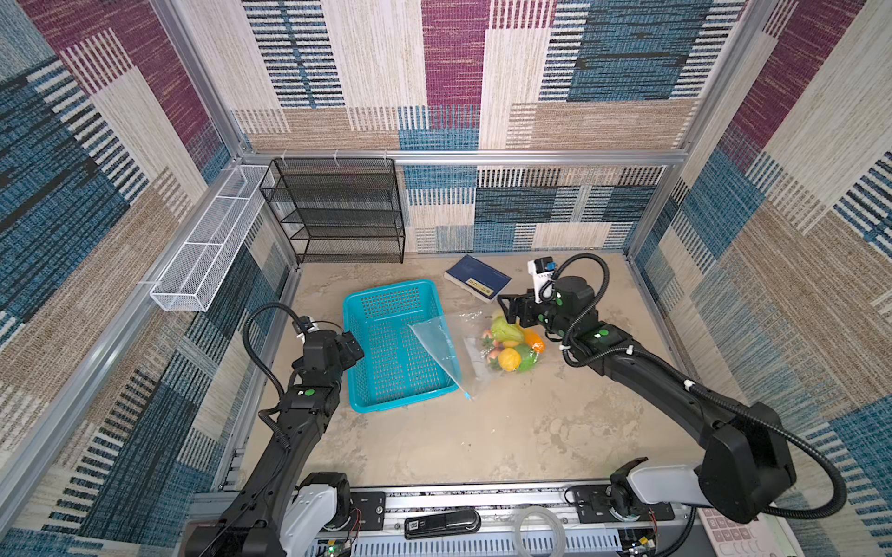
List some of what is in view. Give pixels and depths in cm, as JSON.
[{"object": "black wire shelf rack", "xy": [331, 210], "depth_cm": 111.8}, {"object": "clear tubing ring", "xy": [519, 547], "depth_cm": 71.0}, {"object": "black remote device", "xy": [468, 520], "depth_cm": 68.8}, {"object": "blue book", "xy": [477, 278], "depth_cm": 114.4}]
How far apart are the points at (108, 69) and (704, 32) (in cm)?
114.6
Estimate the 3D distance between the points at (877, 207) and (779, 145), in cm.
22.2
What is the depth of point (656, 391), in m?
0.52
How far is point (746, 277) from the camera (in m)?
0.79
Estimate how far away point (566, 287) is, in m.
0.63
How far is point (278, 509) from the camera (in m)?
0.44
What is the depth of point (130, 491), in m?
0.62
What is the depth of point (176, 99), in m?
0.75
